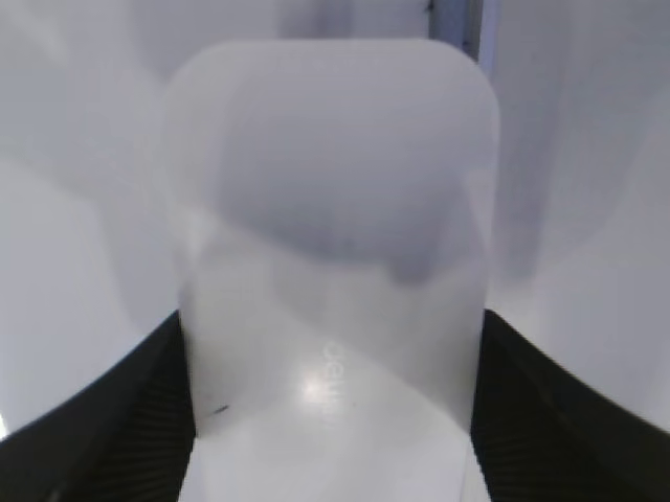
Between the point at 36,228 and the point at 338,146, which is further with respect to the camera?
the point at 36,228

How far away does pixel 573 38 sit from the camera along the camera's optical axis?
15.9 cm

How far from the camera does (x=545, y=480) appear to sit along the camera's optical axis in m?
0.078

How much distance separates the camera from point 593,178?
17.7 centimetres

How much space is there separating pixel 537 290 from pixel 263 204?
0.437 feet

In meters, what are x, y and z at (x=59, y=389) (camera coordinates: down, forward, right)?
(0.054, 0.177, -0.095)

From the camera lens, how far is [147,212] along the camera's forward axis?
6.25 inches

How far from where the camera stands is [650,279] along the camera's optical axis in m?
0.196

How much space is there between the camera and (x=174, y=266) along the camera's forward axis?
6.53 inches

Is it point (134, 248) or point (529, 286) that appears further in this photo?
point (529, 286)

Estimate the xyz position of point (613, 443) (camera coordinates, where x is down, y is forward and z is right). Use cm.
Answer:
(2.8, 6.9, 3.7)

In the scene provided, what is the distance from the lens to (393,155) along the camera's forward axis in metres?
0.093

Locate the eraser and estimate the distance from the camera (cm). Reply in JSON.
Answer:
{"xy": [335, 209], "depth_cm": 9.5}

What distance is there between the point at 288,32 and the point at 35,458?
0.387 feet

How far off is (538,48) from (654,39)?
1.51 inches

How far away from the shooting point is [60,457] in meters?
0.065

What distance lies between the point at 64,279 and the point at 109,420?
10.4cm
